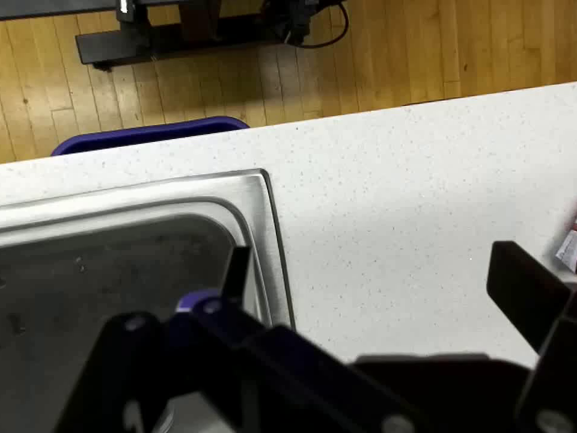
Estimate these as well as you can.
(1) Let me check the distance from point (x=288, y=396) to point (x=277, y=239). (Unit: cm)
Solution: About 39.8 cm.
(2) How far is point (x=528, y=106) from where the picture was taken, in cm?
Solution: Close to 52.7 cm.
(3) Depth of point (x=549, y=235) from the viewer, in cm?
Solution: The depth is 56.3 cm.
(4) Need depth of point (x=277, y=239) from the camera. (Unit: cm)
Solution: It's roughly 48.1 cm from the lens.
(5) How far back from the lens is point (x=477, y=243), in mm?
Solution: 545 mm.
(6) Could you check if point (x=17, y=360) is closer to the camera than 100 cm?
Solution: yes
